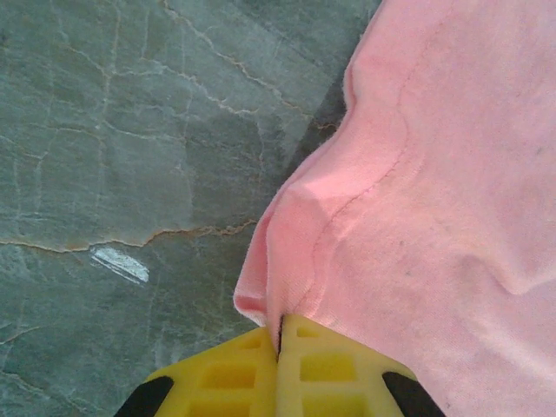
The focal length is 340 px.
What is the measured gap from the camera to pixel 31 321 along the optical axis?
3.91 inches

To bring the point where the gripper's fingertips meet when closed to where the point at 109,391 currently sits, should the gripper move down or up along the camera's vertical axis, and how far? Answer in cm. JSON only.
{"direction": "down", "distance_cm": 2.2}

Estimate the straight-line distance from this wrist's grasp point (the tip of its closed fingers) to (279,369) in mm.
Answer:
28

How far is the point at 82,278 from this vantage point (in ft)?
0.33

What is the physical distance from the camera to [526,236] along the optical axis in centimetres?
11.1

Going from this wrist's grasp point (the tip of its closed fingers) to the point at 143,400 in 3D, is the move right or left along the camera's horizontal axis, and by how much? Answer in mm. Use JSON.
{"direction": "left", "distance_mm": 23}

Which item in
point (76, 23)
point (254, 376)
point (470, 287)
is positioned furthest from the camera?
point (470, 287)

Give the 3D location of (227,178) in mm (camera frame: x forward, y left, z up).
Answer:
(99, 14, 9)

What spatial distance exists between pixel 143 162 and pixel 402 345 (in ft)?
0.33

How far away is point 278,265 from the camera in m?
0.10

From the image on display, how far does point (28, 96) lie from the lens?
0.295 ft

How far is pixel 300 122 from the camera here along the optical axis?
0.10 meters

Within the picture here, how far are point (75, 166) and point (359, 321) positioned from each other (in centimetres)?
9.6

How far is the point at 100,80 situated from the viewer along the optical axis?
9.1cm

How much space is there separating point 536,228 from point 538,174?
0.059 ft

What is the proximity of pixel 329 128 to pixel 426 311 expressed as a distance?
67 millimetres

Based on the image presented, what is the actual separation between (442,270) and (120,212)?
3.96 inches

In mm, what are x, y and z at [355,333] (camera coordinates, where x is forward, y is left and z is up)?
(109, -26, -40)

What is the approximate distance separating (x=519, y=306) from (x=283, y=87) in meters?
0.11

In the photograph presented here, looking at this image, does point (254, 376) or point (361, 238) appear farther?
point (361, 238)

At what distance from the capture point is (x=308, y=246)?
0.10m

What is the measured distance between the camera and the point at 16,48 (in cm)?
8.8

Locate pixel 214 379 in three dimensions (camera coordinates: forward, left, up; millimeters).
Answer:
(72, 13, -36)

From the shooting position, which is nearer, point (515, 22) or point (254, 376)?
point (254, 376)

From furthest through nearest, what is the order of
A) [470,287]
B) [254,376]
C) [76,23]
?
[470,287]
[76,23]
[254,376]

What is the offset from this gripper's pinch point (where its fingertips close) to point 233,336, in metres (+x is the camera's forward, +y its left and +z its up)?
(0.014, 0.014, -0.006)
